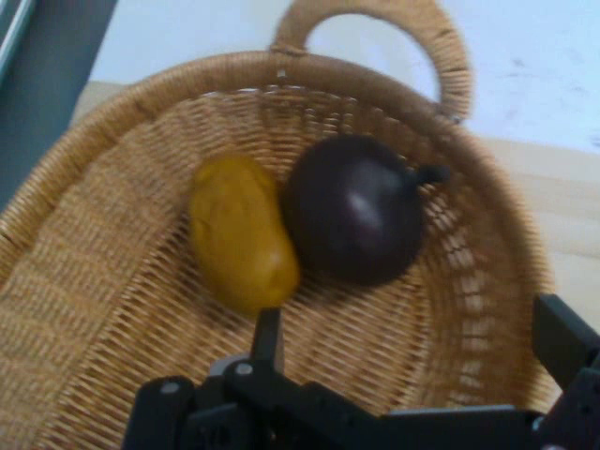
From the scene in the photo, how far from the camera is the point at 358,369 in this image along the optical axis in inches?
12.41

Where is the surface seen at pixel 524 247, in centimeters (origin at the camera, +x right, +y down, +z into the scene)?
(10.5, 1.1, 26.8)

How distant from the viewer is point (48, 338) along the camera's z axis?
0.307 meters

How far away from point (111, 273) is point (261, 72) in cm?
14.4

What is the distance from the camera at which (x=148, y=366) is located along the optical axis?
0.316m

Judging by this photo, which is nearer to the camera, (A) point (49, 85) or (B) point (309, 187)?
(B) point (309, 187)

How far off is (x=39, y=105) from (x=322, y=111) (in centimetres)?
41.0

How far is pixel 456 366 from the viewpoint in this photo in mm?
306

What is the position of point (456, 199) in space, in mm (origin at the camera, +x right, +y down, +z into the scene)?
(84, -14, 308)

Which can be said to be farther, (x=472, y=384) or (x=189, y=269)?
(x=189, y=269)

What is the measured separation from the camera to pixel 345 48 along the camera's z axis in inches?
16.58

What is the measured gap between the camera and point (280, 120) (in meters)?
0.348

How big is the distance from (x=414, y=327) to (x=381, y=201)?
0.090 meters

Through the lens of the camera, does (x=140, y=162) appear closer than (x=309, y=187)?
No

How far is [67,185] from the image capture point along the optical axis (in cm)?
30.4

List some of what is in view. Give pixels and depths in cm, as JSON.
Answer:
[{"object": "yellow fruit", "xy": [239, 235], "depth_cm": 28.1}, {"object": "purple fruit", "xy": [355, 211], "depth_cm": 27.0}]

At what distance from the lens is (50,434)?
295 mm

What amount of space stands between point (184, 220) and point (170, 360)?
8.4 cm
